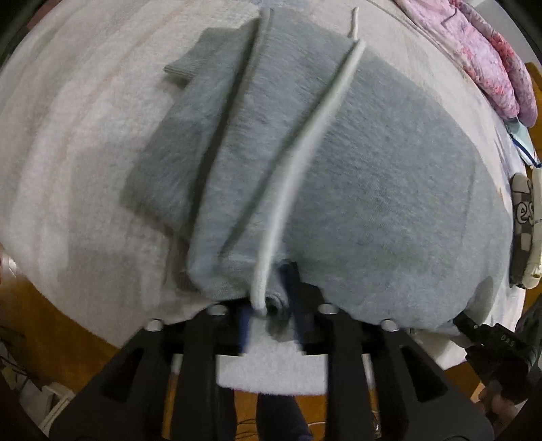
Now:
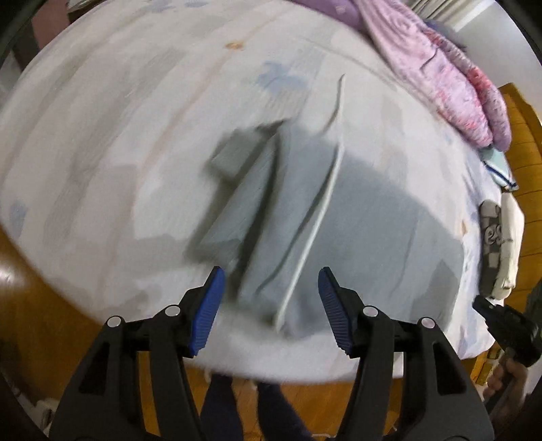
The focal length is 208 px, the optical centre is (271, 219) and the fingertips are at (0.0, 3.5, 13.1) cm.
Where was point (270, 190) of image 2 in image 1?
[241, 75]
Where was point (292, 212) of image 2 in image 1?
[279, 105]
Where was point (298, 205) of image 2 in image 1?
[291, 94]
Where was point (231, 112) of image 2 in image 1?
[208, 23]
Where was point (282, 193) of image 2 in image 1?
[261, 73]
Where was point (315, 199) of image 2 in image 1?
[323, 91]
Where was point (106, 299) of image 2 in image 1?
[41, 268]
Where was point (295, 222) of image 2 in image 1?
[284, 123]
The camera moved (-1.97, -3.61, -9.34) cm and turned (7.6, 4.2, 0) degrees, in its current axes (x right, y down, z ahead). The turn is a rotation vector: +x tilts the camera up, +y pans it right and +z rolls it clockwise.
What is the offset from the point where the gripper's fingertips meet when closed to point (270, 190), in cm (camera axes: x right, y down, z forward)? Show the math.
Same point in image 1: (241, 75)
Lens distortion: too large to triangulate
Depth ≈ 20.0 cm
Right of the camera = (x − centre x) × depth ÷ focal length = (270 − 271) × 20.0 ÷ 208 = -0.1 cm
Down from the camera = (y − centre y) × depth ÷ focal length = (190 − 219) × 20.0 ÷ 208 = -2.8 cm
Offset = (right, down, depth) − fingertips = (-0.1, -2.8, 20.0) − (0.0, 3.5, 13.1) = (-0.1, -6.3, 6.9) cm
Would closing now pinch that exact spot? no
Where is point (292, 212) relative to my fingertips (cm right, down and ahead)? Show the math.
Same point in image 1: (279, 105)
Lens distortion: large, but it has little effect on this depth
With the camera's turn undone = (279, 105) rotated by (-7.6, -4.2, 0) degrees = (264, 139)
Shift in y = 139 − 212 = -73 px
Pixels from centre = 139 − 219 = -80 px
Depth = (focal length × move down − pixels from centre × move ahead) ÷ shift = (208 × (-3.61) − (-80) × (-9.34)) ÷ (-73) = (-750.88 − 747.2) ÷ (-73) = -1498.08 ÷ (-73) = 20.5 cm
Right of the camera = (x − centre x) × depth ÷ focal length = (292 − 271) × 20.5 ÷ 208 = 2.1 cm
Down from the camera = (y − centre y) × depth ÷ focal length = (212 − 219) × 20.5 ÷ 208 = -0.7 cm
Offset = (right, down, depth) − fingertips = (2.1, -0.7, 20.5) − (0.0, 3.5, 13.1) = (2.1, -4.2, 7.4) cm
Would closing now pinch that exact spot? no
